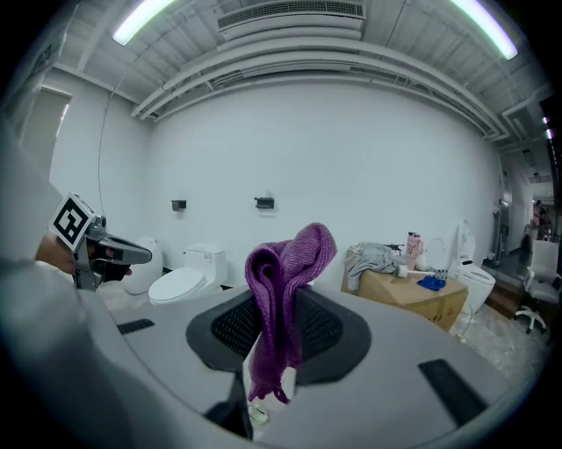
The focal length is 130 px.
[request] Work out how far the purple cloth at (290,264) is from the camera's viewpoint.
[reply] 88 mm.
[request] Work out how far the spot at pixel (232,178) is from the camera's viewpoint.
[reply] 1275 mm.
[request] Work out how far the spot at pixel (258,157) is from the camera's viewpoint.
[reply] 1211 mm.
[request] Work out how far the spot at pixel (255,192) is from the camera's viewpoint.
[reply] 1251 mm.
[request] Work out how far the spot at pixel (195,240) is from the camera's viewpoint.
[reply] 1436 mm.
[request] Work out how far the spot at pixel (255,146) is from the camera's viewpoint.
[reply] 1203 mm.
